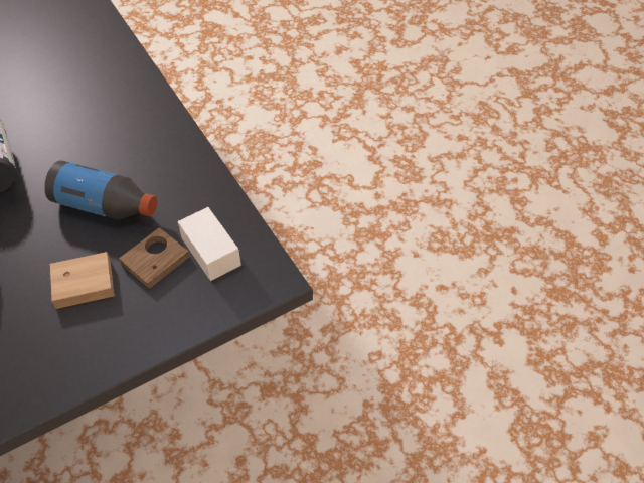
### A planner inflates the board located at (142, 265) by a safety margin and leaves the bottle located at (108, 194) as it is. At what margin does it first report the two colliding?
21 mm

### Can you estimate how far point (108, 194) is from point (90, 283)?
129 mm

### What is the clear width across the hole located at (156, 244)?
31 mm

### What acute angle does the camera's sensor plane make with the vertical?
53 deg

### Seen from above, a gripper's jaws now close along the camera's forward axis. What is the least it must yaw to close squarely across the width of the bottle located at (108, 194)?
18 deg

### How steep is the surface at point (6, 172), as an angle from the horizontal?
90 deg

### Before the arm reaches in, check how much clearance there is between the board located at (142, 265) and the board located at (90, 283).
14 mm

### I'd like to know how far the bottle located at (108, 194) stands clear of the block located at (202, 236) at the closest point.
50 mm

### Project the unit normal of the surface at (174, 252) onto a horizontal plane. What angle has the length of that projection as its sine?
0 deg

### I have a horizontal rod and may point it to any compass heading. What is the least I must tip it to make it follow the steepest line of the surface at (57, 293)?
1 deg

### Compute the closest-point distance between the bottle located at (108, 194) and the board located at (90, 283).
57 mm

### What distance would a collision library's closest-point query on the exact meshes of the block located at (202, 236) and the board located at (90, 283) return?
103 mm

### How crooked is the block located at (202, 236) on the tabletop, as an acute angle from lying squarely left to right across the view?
57 deg

